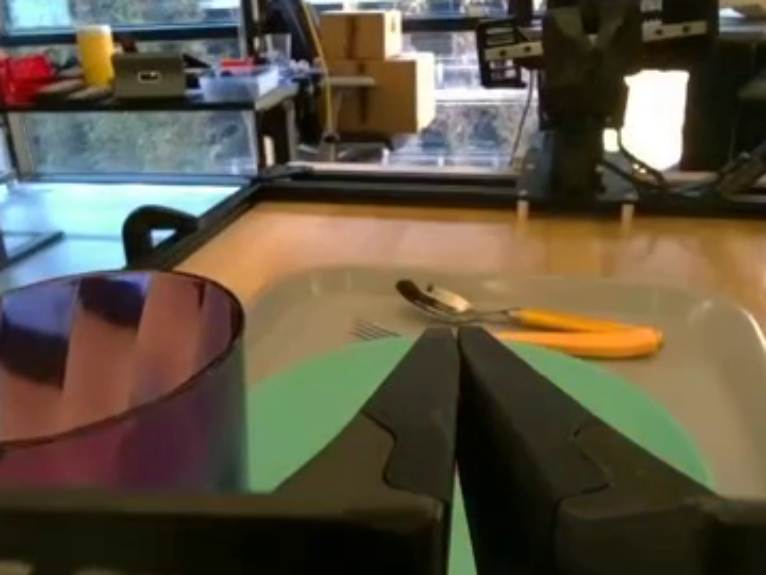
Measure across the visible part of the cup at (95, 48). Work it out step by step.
Real span ~ 17.8 cm
Edges: (95, 26), (95, 86)
Span in pixels = 86 - 26 = 60 px
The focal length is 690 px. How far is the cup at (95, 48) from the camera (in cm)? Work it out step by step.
Depth = focal length * real span / span in pixels = 690 * 17.8 / 60 = 204.7 cm
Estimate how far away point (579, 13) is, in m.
0.55
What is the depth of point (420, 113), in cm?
274.5
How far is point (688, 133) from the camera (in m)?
1.06
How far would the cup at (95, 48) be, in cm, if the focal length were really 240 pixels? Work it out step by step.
Depth = focal length * real span / span in pixels = 240 * 17.8 / 60 = 71.2 cm
